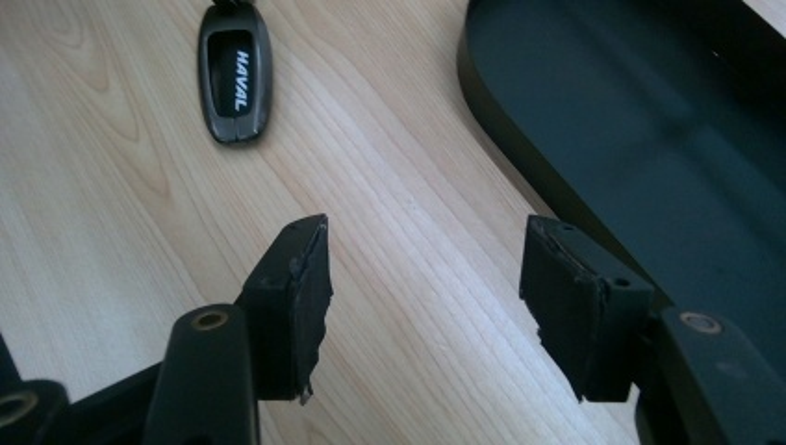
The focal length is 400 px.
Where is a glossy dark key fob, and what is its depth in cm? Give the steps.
Location: (236, 56)
Edge pixels: (199, 72), (271, 72)
Span in pixels = 271 − 199 = 72 px
True span ≈ 4.0 cm
Distance = focal length × true span / span in pixels = 400 × 4.0 / 72 = 22.2 cm
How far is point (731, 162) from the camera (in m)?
0.23
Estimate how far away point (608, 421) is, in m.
0.19
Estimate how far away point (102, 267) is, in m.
0.21
